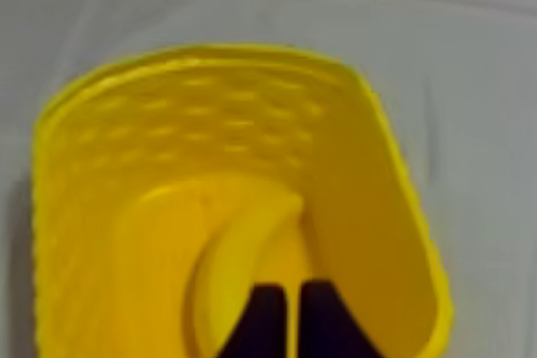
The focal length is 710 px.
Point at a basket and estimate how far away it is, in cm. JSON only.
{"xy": [101, 196], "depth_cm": 44.4}
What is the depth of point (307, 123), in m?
0.444
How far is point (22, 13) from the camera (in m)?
0.605
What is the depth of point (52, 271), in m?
0.347
